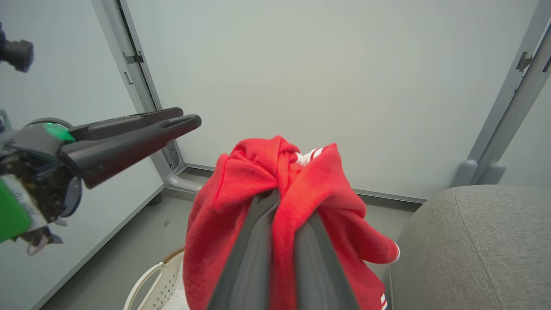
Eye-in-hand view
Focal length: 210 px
> What's the distance to pixel (453,234) from the camera position?
A. 15 centimeters
B. 28 centimeters
B.
> Let me check the distance from pixel (350,100) to pixel (430,238).
A. 36 centimeters
B. 18 centimeters
A.
> Of pixel (288,107) and pixel (465,273), which lies nearer to the camera?
A. pixel (288,107)
B. pixel (465,273)
B.
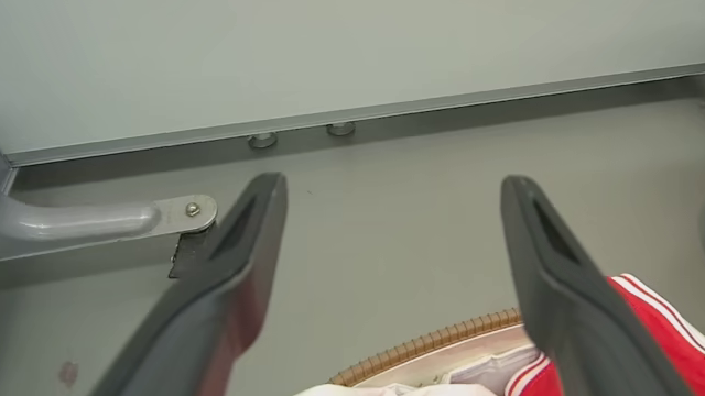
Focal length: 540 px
> What's the distance to pixel (86,331) from the camera position?
A. 34 centimeters
B. 146 centimeters
C. 56 centimeters
D. 90 centimeters
C.
> Let me check the distance from pixel (79,117) to pixel (407,179).
A. 170 centimeters
B. 80 centimeters
C. 38 centimeters
C.
> Of pixel (574,319) and pixel (336,83), which lies nearer to the camera?
A. pixel (574,319)
B. pixel (336,83)
A.
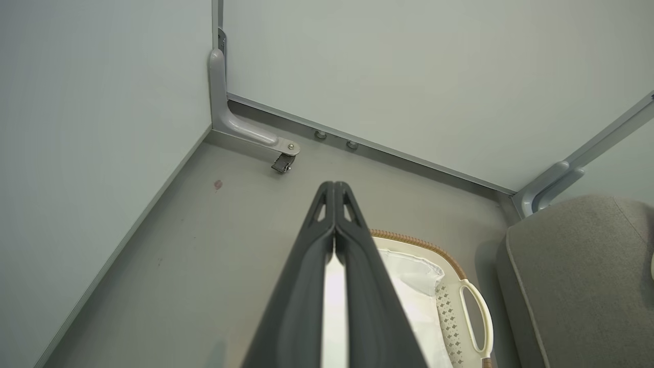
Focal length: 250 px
> What's the distance to pixel (562,348) from the camera position?
A. 39 centimeters
B. 11 centimeters
C. 72 centimeters
D. 21 centimeters
A.
> Let me check the distance from pixel (562,348) to pixel (126,125).
A. 42 centimeters
B. 74 centimeters
B.
> Of pixel (128,63) and pixel (469,42), which lies nearer to the camera?
A. pixel (469,42)
B. pixel (128,63)
B.
